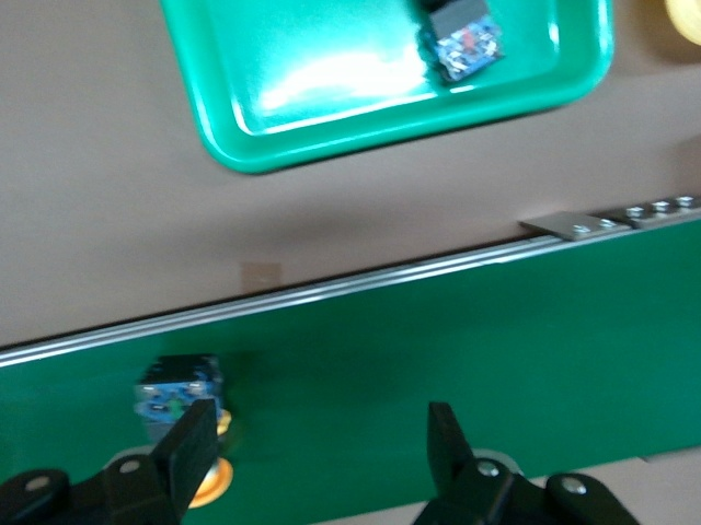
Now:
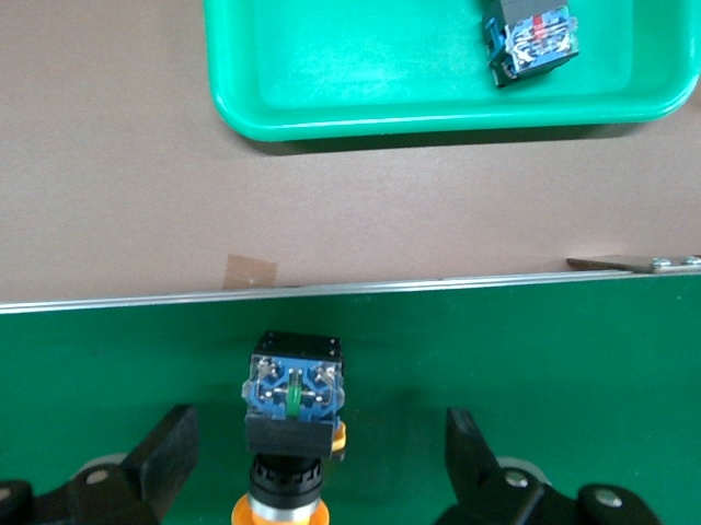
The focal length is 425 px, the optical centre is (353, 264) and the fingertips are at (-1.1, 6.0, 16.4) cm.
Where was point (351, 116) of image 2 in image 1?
[320, 139]
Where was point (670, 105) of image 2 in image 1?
[588, 87]
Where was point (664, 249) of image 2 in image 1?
[602, 200]
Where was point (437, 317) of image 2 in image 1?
[408, 303]
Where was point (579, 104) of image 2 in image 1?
[513, 96]
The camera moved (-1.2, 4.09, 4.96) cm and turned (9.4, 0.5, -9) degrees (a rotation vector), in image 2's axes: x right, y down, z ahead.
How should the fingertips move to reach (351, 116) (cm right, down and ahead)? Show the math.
In image 1: (320, 139)
Lens distortion: small
With the camera's turn undone = (320, 139) rotated by (-9.4, -0.5, 9) degrees = (331, 208)
Shift in y = 208 - 116 = 92 px
Pixels from centre = 208 - 264 = -56 px
Depth = (focal length * move down - pixels from centre * move ahead) / shift = (425 * 4.09 - (-56) * 4.96) / 92 = (1738.25 - (-277.76)) / 92 = 2016.01 / 92 = 21.9 cm
Right of the camera = (x - centre x) * depth / focal length = (351 - 353) * 21.9 / 425 = -0.1 cm
Down from the camera = (y - centre y) * depth / focal length = (116 - 264) * 21.9 / 425 = -7.6 cm
Offset = (right, down, depth) - fingertips = (-0.1, -7.6, 21.9) - (-1.1, 6.0, 16.4) = (1.0, -13.6, 5.5) cm
Would closing now pinch that exact spot? no
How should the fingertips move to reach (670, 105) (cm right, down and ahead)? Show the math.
In image 1: (588, 87)
Lens distortion: small
With the camera's turn undone = (588, 87) rotated by (-9.4, -0.5, 9) degrees = (591, 200)
Shift in y = 200 - 105 = 95 px
Pixels from centre = 200 - 264 = -64 px
Depth = (focal length * move down - pixels from centre * move ahead) / shift = (425 * 4.09 - (-64) * 4.96) / 95 = (1738.25 - (-317.44)) / 95 = 2055.69 / 95 = 21.6 cm
Right of the camera ~ 16.3 cm
Down from the camera ~ -8.2 cm
Offset = (right, down, depth) - fingertips = (16.3, -8.2, 21.6) - (-1.1, 6.0, 16.4) = (17.4, -14.2, 5.2) cm
Would closing now pinch that exact spot? no
